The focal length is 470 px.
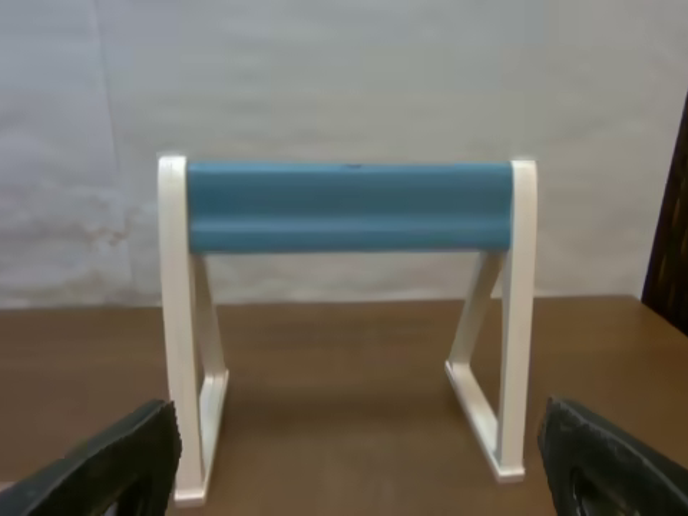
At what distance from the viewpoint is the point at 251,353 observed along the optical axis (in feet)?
1.986

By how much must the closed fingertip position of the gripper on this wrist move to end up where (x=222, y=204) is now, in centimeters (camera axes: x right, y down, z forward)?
(-9.7, -7.2, 26.6)

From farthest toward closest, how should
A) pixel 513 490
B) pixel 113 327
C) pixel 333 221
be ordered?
pixel 113 327, pixel 513 490, pixel 333 221

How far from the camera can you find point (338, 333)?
2.137 feet

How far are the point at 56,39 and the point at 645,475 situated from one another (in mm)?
700

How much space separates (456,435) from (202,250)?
1.039ft

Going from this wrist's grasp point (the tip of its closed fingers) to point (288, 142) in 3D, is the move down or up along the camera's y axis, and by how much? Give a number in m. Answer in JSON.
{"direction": "up", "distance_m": 0.188}

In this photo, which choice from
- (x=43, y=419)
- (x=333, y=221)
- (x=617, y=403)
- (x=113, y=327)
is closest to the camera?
(x=333, y=221)

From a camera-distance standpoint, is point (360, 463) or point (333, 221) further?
point (360, 463)

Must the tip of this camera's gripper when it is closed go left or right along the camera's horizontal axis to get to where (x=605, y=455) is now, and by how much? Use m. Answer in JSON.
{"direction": "right", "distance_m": 0.039}

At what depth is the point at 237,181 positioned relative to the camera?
362 millimetres

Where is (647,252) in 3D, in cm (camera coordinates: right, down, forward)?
(49.9, -0.8, 75.1)

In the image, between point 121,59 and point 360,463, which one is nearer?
point 360,463

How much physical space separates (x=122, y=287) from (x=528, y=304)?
0.563 m

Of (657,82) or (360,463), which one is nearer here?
(360,463)

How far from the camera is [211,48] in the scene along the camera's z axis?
1.934 feet

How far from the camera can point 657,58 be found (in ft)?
2.103

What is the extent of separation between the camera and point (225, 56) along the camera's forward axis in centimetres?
59.4

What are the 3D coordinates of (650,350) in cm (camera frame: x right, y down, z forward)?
(42.0, 12.7, 62.5)

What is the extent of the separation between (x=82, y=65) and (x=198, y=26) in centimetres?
15.0

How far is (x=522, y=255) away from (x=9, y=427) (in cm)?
52.2

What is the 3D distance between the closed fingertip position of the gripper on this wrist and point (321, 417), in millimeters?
427

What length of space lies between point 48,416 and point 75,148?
0.333 m

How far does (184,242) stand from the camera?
1.178ft

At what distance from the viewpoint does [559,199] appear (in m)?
0.706

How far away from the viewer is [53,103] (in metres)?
0.596

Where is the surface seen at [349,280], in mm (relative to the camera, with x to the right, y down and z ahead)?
(8, 34, 720)
